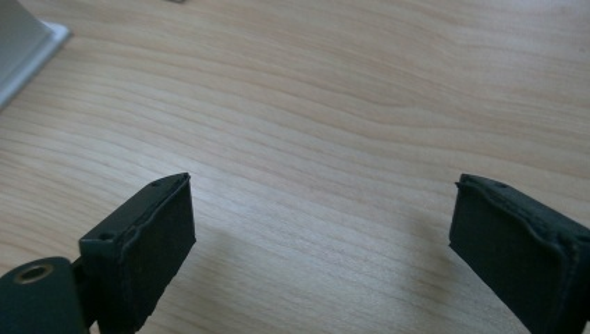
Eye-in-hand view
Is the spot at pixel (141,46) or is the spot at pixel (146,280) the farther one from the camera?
The spot at pixel (141,46)
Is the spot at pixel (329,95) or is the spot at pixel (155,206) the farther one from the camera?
The spot at pixel (329,95)
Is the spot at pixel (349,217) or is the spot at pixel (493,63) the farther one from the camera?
The spot at pixel (493,63)
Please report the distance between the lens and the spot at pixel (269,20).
16.1 cm
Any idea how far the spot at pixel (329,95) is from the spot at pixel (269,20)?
5.9 cm
